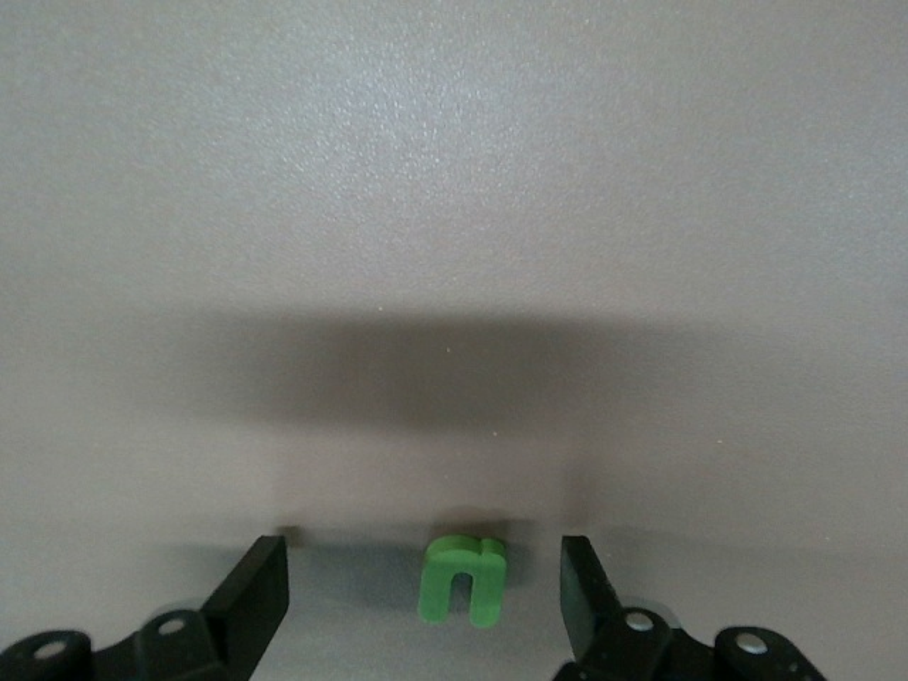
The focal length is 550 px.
**I need to line up with the yellow-green arch-shaped letter. How far sideways? (in cm)**
right: 1.0 cm

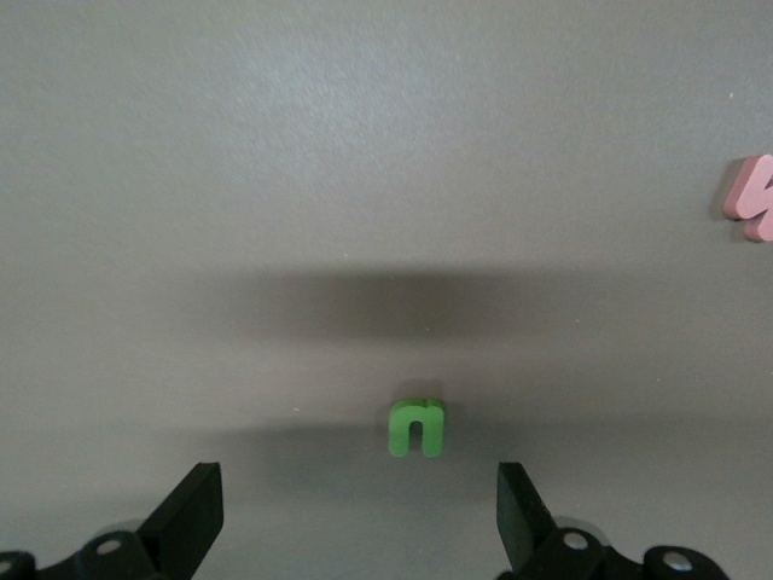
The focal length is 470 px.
**I need to line up with the yellow-green arch-shaped letter. How far sideways? (in cm)**
right: 1.8 cm

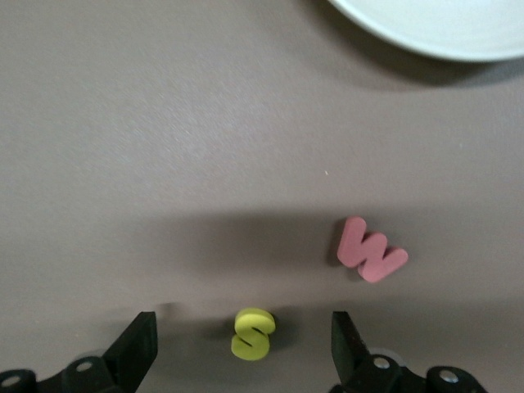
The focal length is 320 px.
**I need to line up with the cream-white plate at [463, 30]. How far sideways? (in cm)**
right: 10.2 cm

